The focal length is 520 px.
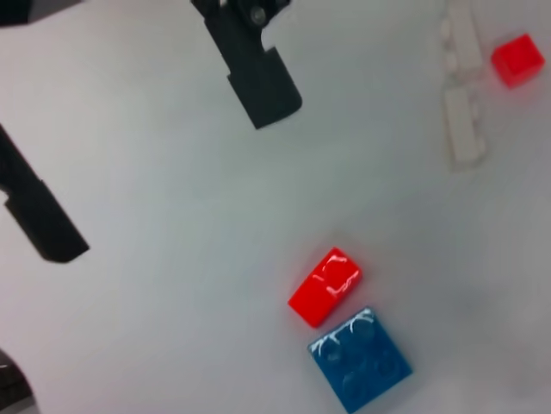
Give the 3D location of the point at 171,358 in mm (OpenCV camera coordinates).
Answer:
(-48, 65, 229)

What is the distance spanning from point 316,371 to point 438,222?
0.08 metres

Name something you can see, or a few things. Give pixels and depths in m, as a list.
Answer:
- red block [325,285]: 0.213 m
- blue block [361,361]: 0.210 m

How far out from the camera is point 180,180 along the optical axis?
0.808 feet

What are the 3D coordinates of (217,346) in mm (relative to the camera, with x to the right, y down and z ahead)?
(-27, 59, 227)

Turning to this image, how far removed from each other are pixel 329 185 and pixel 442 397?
0.10 m

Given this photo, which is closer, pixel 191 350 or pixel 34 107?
pixel 191 350

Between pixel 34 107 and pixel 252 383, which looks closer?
pixel 252 383

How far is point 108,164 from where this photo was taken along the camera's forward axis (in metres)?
0.25

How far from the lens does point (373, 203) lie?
231 mm

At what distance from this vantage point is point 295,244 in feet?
0.76

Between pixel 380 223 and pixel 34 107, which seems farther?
pixel 34 107

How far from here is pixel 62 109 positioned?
263 millimetres

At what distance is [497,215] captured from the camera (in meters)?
0.22

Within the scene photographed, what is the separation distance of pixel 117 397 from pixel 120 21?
0.597 feet

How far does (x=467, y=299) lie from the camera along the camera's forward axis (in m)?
0.22

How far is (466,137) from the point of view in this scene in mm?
227

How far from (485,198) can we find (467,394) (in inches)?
3.18
